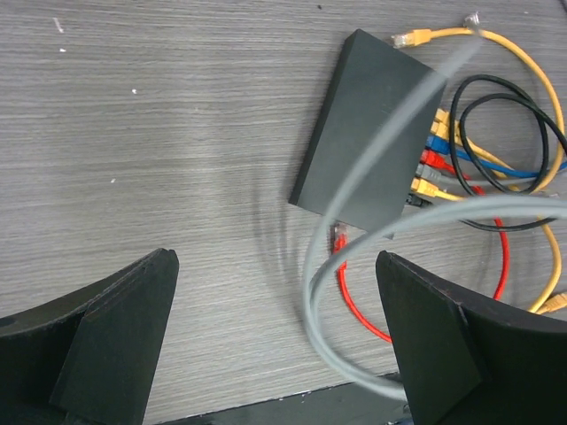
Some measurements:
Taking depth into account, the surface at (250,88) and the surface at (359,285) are 8.3 inches apart.
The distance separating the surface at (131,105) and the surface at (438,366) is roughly 10.8 inches.
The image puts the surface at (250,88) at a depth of 11.6 inches.
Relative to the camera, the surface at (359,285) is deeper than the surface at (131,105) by 2.8 inches.
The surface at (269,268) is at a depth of 12.5 inches.
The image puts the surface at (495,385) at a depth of 2.7 inches.
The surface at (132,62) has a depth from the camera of 10.6 inches.
